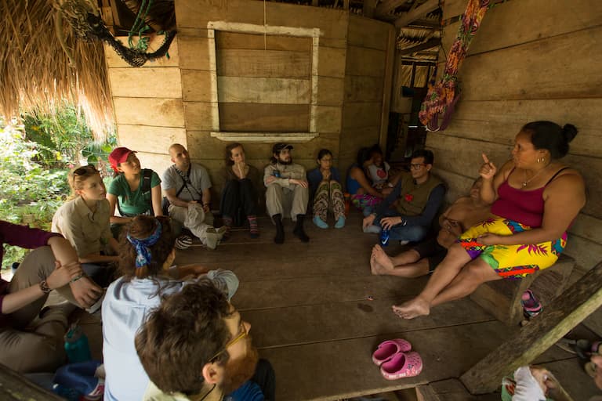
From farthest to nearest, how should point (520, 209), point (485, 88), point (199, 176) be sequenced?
point (199, 176) > point (485, 88) > point (520, 209)

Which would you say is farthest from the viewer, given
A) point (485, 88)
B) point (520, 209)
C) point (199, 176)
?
point (199, 176)

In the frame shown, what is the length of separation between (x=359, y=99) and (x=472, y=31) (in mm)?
1874

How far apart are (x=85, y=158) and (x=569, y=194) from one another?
7.83 metres

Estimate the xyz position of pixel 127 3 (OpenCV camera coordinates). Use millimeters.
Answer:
(-2116, -2402, 3580)

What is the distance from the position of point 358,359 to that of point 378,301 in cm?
60

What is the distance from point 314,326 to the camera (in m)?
2.02

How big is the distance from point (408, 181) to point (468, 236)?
3.79 ft

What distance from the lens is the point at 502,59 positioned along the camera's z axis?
237 centimetres

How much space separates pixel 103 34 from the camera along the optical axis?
9.07ft

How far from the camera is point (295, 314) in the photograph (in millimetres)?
2137

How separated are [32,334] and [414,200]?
10.0 ft

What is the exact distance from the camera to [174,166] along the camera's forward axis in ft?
11.1

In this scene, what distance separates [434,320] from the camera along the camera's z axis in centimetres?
208

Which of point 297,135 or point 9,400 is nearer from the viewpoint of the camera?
point 9,400

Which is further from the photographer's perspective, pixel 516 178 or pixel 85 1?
pixel 85 1

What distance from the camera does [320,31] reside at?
3646mm

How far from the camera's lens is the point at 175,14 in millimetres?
3586

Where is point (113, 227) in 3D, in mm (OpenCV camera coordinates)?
(-1765, 254, 2762)

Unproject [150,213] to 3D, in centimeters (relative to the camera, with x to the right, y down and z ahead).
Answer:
(-160, 14, 314)

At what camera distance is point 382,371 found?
1.67m

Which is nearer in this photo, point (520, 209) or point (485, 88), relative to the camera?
point (520, 209)

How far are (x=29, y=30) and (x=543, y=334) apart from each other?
5.16 m
